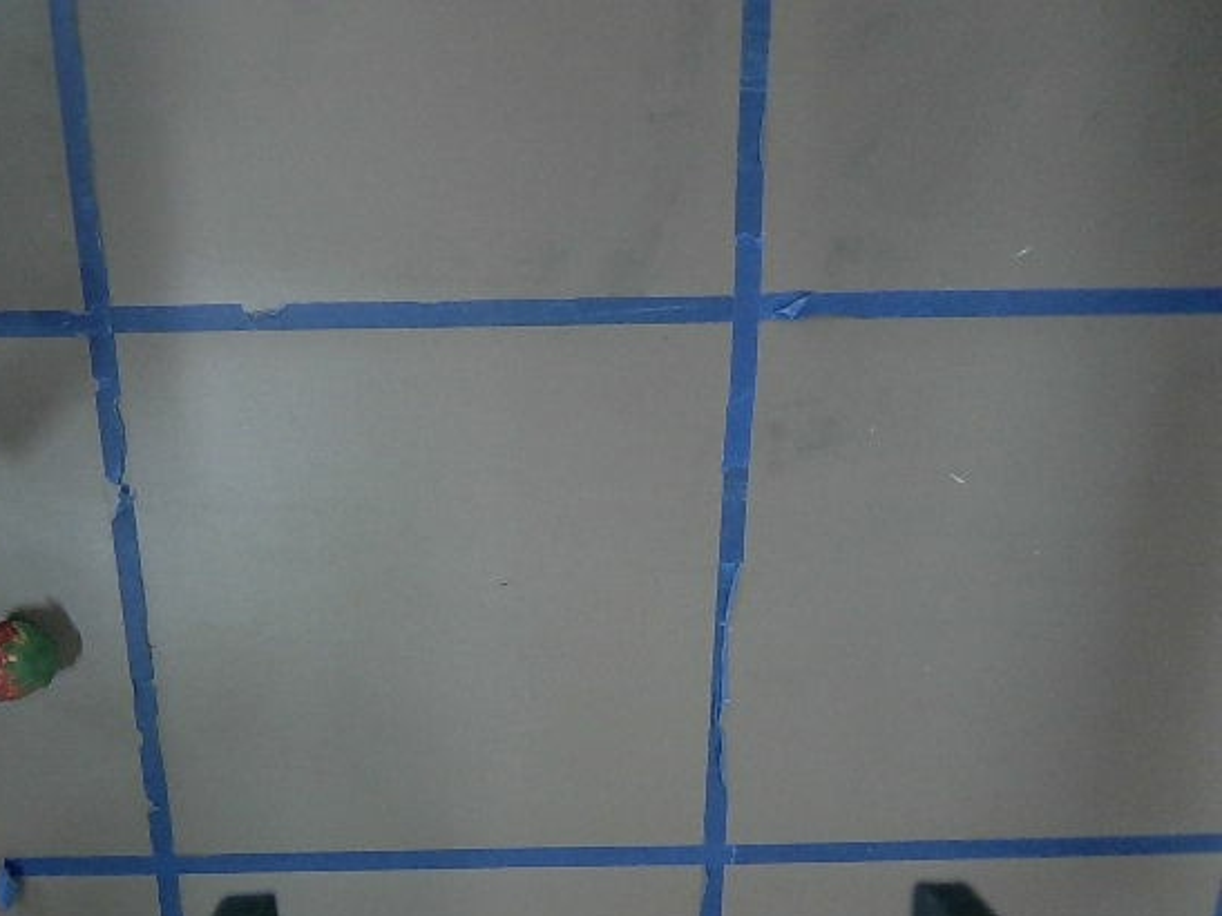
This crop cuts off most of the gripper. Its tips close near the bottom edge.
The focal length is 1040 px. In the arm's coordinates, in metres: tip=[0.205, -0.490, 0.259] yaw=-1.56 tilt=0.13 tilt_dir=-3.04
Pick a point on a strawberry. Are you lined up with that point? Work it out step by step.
Strawberry: pixel (12, 660)
Spot straight below the gripper: (539, 534)
Gap right in the picture ~ -0.203 m
Gap up in the picture ~ -0.039 m
Picture right, in the arm's axes = (cos(yaw), sin(yaw)) = (cos(-1.56), sin(-1.56)) = (0.011, -1.000)
Picture up, in the arm's axes = (-sin(yaw), cos(yaw)) = (1.000, 0.011)
Move = gap right * picture right + gap up * picture up = -0.203 * (0.011, -1.000) + (-0.039) * (1.000, 0.011) = (-0.041, 0.203) m
Goal = tip + move = (0.205, -0.490) + (-0.041, 0.203) = (0.164, -0.287) m
Length of the move = sqrt((-0.041)**2 + 0.203**2) = 0.207 m
Lined up (within 0.02 m)? 0.207 >= 0.02, so no
